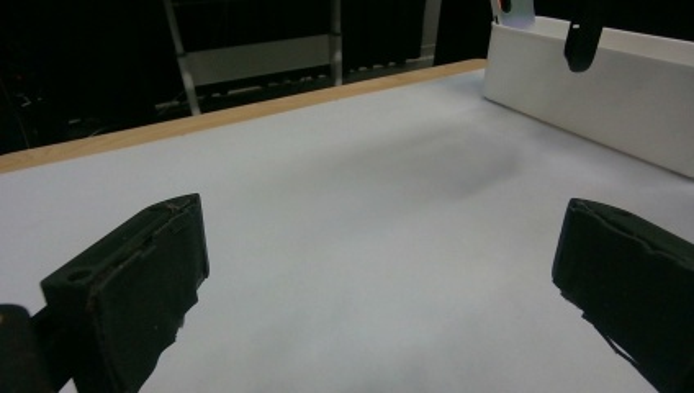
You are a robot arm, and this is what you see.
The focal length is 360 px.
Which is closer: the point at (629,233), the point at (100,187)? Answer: The point at (629,233).
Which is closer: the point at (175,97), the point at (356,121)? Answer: The point at (356,121).
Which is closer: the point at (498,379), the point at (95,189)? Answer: The point at (498,379).
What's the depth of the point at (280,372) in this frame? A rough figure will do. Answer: 18 centimetres.
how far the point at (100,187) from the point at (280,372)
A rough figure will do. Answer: 25 centimetres.
